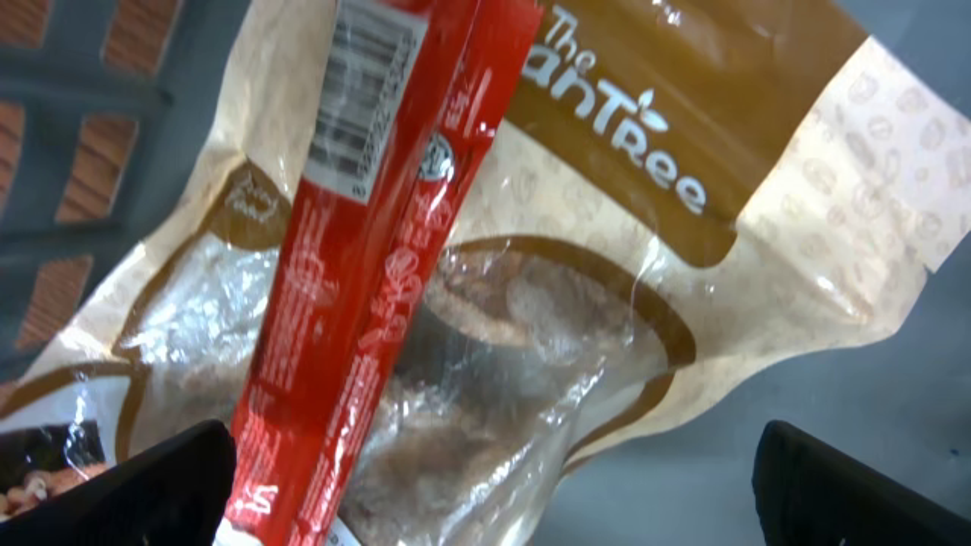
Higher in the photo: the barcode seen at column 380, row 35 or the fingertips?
The barcode seen at column 380, row 35.
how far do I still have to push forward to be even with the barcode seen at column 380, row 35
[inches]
1.2 in.
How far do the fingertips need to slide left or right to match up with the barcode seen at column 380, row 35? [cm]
Left: 1.9 cm.
